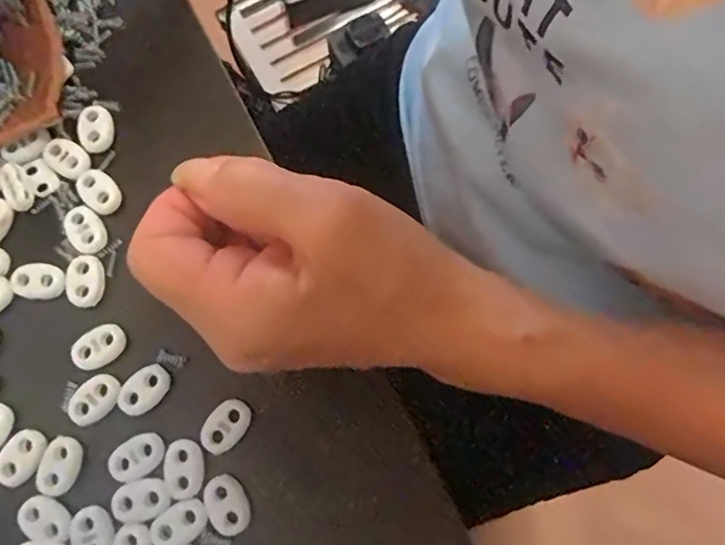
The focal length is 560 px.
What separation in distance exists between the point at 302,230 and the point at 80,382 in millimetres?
134

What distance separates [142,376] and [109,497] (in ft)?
0.158

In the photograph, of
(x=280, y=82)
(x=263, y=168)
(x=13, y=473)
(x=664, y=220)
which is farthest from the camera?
(x=280, y=82)

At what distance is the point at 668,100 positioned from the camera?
0.180 metres

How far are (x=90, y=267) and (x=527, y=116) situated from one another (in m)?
0.205

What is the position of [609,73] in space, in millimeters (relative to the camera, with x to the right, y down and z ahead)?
(86, -69, 197)

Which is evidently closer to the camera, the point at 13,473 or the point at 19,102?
the point at 13,473

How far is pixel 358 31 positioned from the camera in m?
0.712

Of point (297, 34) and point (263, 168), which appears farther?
point (297, 34)

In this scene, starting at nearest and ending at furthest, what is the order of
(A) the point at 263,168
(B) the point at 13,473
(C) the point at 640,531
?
(A) the point at 263,168
(B) the point at 13,473
(C) the point at 640,531

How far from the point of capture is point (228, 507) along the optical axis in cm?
22.1

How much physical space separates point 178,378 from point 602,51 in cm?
20.4

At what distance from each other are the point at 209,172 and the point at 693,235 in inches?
6.56

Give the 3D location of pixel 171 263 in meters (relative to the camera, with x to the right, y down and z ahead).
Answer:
(-0.059, -0.003, 0.176)

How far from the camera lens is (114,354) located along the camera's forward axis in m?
0.237

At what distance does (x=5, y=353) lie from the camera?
0.790ft

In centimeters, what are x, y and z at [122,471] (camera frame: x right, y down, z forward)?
(-9.6, 7.9, 22.5)

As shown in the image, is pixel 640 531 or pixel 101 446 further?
pixel 640 531

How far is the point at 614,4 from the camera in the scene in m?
0.187

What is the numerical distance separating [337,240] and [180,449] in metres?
0.120

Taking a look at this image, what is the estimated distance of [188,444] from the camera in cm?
22.8

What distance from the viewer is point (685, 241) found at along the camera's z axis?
202mm

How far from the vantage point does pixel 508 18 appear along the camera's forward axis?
23.3 cm
